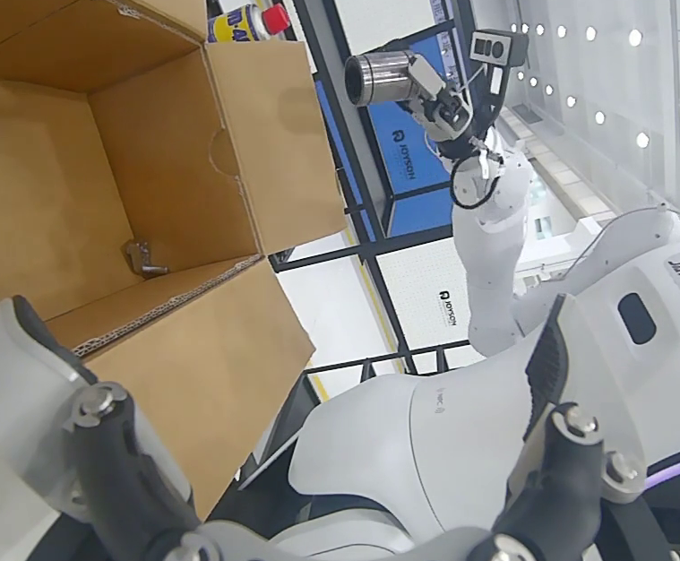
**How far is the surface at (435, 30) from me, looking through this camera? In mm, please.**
2793mm or so.

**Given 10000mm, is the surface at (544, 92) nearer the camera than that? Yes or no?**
Yes

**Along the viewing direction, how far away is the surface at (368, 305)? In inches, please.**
Around 139.5in.

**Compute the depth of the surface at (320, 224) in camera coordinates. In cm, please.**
I'd say 52.7cm.

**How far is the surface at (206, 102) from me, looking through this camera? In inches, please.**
The camera is 17.5in from the surface at (206, 102).

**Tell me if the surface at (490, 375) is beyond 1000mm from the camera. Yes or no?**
No

